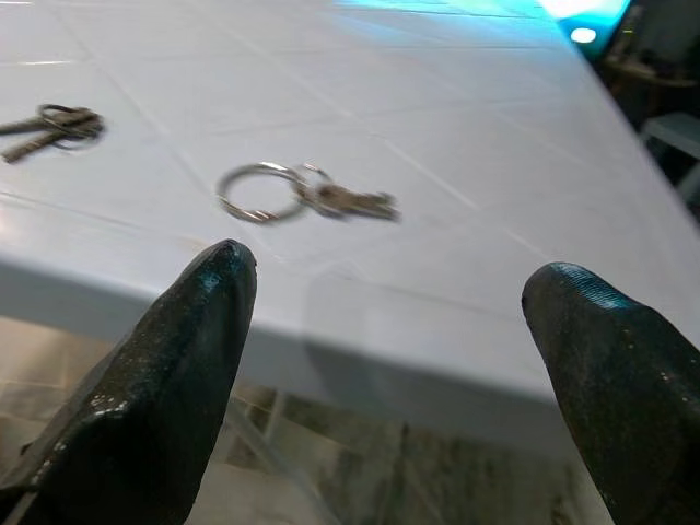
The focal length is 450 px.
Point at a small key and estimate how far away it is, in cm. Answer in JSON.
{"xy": [334, 201], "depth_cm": 23.2}
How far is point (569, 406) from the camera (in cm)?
8.4
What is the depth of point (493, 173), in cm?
27.9
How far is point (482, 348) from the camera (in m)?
0.175
